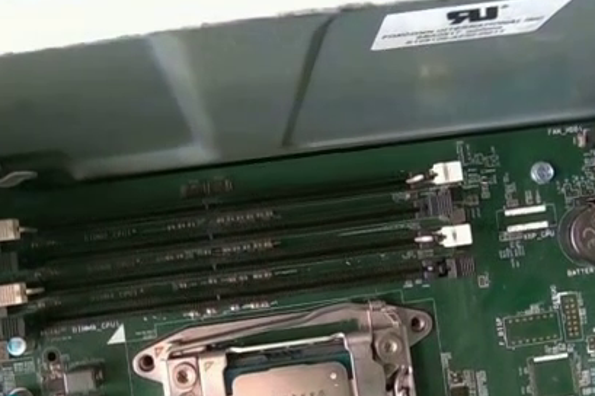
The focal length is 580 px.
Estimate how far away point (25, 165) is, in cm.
17.6
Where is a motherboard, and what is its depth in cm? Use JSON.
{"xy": [24, 348], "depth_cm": 18.8}
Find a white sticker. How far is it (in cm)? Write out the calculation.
Location: (514, 16)
Endpoints: (377, 33), (557, 11)
Apparent size = √((557 - 377)² + (33 - 11)²) = 181 px
Real size ≈ 3.0 cm
Distance = focal length · real size / apparent size = 580 · 3.0 / 181 = 9.6 cm
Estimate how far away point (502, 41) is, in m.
0.107
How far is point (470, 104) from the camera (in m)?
0.162
